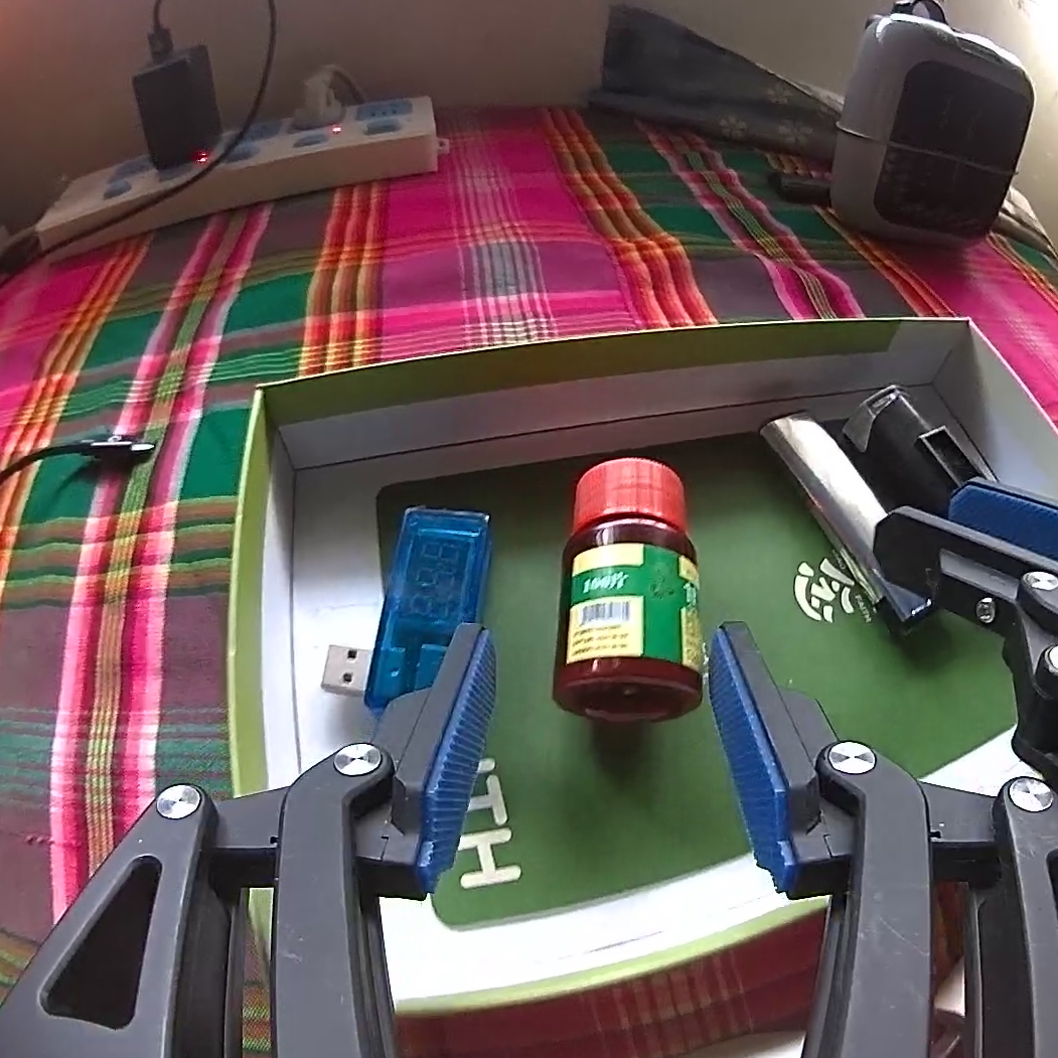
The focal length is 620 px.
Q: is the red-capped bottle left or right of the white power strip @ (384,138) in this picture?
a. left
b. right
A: b.
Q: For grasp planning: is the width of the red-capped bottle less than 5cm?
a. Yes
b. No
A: a.
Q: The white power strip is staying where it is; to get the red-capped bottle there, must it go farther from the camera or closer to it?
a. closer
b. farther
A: b.
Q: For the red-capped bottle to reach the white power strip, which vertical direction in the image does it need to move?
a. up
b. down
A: a.
